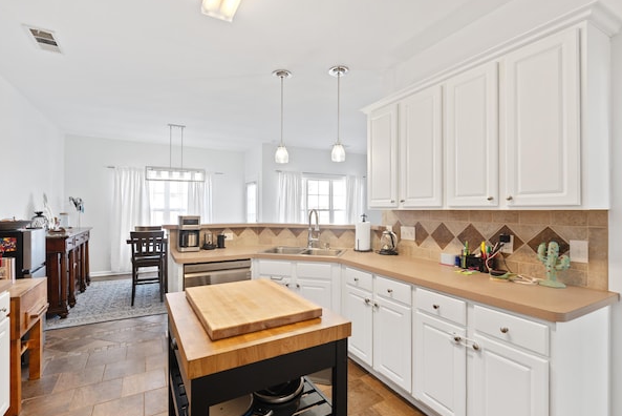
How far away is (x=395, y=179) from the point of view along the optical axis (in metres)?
2.56

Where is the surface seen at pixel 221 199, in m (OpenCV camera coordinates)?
(-2.01, -0.20, 6.91)

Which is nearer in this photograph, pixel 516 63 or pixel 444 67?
pixel 516 63

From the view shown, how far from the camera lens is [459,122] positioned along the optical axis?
81.8 inches

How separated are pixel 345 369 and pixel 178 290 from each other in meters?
2.19

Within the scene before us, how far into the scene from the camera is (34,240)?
2.56 meters

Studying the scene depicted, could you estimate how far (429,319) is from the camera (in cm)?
188

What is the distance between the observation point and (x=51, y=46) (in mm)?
2502

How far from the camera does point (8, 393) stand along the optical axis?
1.84 metres

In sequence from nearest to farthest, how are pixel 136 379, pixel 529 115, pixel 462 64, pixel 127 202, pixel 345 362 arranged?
pixel 345 362 → pixel 529 115 → pixel 462 64 → pixel 136 379 → pixel 127 202

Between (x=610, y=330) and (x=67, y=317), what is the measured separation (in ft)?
16.1

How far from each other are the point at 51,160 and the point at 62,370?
3.72 m

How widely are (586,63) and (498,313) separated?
4.16ft

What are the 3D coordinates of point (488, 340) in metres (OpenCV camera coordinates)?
(0.89, 0.67, 1.58)

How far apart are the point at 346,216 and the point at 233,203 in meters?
2.65

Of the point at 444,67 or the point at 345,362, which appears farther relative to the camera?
the point at 444,67

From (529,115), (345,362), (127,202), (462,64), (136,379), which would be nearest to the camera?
(345,362)

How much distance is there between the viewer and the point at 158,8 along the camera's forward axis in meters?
2.05

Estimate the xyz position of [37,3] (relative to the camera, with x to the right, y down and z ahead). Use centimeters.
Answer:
(-178, -133, 198)

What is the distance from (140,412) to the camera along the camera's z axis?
6.61 ft

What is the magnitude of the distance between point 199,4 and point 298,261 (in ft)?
6.90

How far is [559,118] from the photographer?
1591mm
